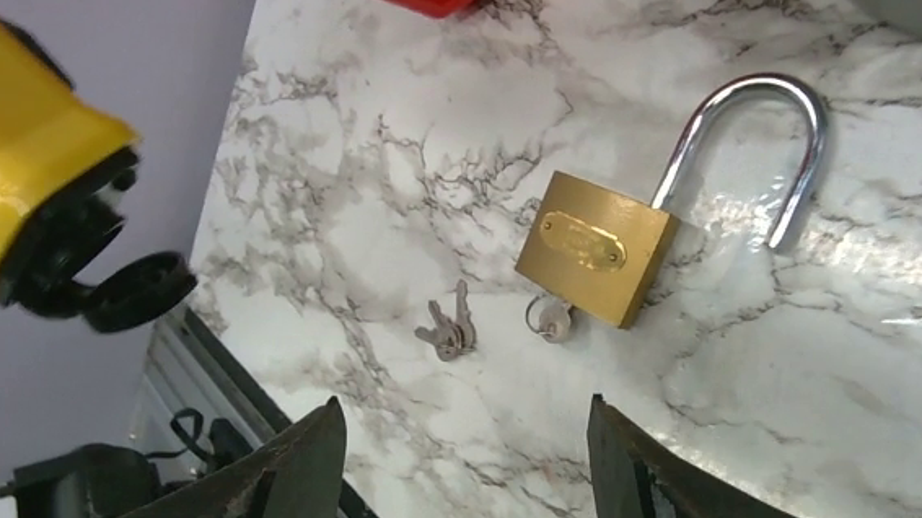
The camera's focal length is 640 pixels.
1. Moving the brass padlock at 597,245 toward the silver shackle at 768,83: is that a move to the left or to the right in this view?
right
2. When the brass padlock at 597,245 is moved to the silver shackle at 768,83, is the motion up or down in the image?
up
